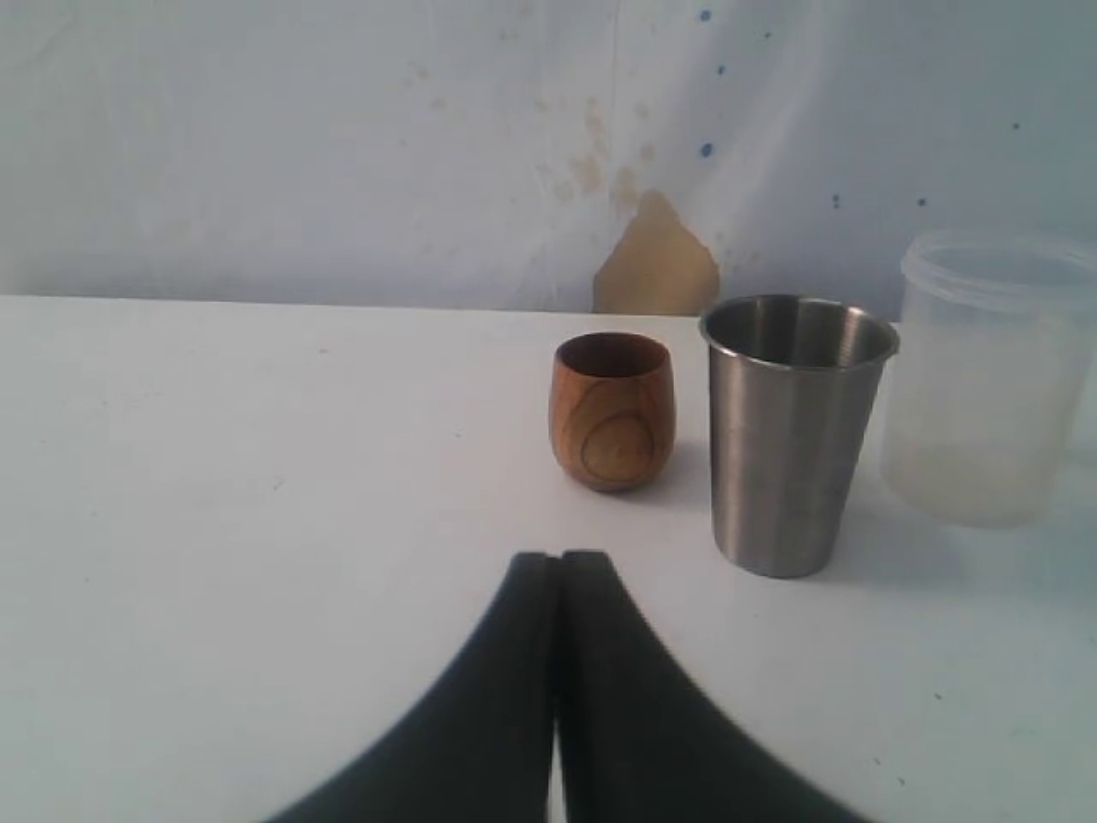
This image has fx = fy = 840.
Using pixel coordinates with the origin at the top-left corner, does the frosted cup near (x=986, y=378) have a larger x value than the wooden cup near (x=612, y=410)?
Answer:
yes
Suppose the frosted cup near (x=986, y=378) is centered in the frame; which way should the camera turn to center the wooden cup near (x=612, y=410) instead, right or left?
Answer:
left
